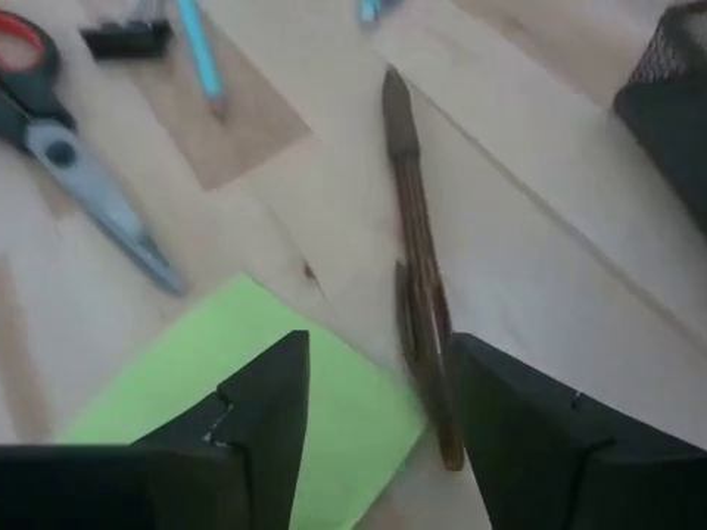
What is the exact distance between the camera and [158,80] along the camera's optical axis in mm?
203

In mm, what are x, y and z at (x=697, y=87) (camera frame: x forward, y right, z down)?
(161, 113, -59)

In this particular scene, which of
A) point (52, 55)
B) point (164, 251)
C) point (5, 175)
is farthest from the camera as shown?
point (52, 55)

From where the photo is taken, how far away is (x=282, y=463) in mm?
77

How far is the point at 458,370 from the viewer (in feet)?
0.325

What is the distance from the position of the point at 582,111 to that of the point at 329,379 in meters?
0.133

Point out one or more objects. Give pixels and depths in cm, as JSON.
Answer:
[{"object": "thin brown pen", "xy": [419, 287], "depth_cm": 14.8}]

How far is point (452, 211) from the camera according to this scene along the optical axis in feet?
0.533

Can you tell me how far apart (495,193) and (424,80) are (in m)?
0.059

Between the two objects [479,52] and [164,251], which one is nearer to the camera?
[164,251]

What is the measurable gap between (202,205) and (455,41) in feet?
0.401

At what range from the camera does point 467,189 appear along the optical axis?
0.166m

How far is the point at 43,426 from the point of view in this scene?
0.140 metres

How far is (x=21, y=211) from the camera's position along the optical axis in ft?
0.583

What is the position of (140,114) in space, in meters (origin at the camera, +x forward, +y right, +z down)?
(0.195, -0.089, -0.063)

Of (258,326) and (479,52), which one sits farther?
(479,52)

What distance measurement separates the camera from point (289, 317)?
149 mm
